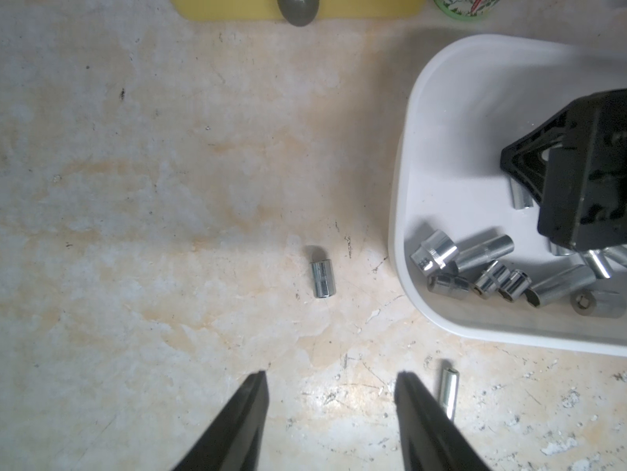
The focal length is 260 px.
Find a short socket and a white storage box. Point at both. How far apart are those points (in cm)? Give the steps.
Short socket: pixel (435, 252), depth ≈ 19.0 cm
White storage box: pixel (495, 84), depth ≈ 18.0 cm
Gap across the image ≈ 11.5 cm
Depth gap = 19.0 - 18.0 = 1.0 cm
Distance = sqrt(gap across the image^2 + depth gap^2) = sqrt(11.5^2 + 1.0^2) = 11.5 cm
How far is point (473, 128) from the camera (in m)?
0.214
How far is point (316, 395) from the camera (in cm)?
20.8
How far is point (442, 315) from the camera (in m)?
0.153
